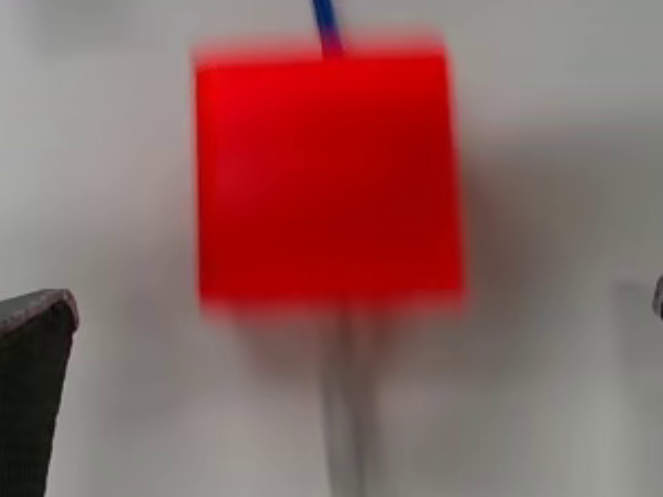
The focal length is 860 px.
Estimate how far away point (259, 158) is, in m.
0.10
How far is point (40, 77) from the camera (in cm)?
12.3
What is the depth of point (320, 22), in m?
0.12
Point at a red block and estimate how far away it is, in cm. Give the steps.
Position in the image: (327, 154)
Opposite edges: (197, 181), (455, 175)
Size in the image = √((455 − 197)² + (181 − 175)²) = 258 px
Real size ≈ 2.8 cm
Depth = focal length × real size / size in the image = 860 × 2.8 / 258 = 9.3 cm
